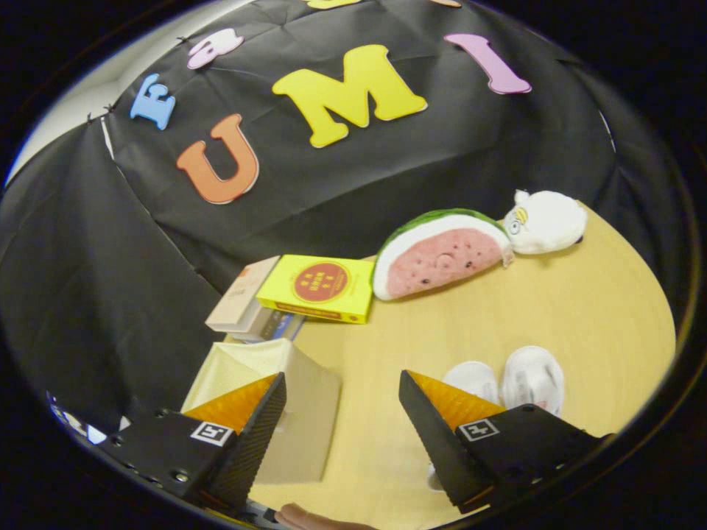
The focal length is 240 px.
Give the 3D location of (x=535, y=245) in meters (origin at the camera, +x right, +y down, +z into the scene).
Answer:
(0.378, -0.049, 0.381)

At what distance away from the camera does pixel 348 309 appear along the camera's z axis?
0.469 metres

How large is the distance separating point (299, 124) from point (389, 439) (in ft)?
2.787

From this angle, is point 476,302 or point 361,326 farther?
point 361,326

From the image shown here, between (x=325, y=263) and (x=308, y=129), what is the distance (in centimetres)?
45.0

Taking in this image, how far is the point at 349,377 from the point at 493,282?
1.172 ft

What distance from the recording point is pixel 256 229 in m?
0.797

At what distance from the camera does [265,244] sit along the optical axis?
0.830m

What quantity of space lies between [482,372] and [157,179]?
1.247 metres

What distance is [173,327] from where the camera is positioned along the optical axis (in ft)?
2.591

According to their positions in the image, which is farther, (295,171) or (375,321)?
(295,171)

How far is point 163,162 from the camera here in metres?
0.634

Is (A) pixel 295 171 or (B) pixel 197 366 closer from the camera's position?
(A) pixel 295 171

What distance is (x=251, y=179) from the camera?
68.4 centimetres

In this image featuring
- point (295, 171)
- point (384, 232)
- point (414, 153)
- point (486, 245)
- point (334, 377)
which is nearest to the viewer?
point (334, 377)

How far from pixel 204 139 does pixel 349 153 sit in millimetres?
529

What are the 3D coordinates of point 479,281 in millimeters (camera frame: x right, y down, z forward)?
(265, 39, 450)

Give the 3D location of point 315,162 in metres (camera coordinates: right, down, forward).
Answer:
(-0.110, -0.349, 0.635)

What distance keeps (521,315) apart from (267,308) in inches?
21.66

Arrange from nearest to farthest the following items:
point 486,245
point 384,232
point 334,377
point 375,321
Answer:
point 334,377 → point 486,245 → point 375,321 → point 384,232

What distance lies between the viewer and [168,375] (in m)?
0.683

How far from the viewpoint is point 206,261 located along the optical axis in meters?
0.915

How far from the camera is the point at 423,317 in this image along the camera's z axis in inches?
17.33
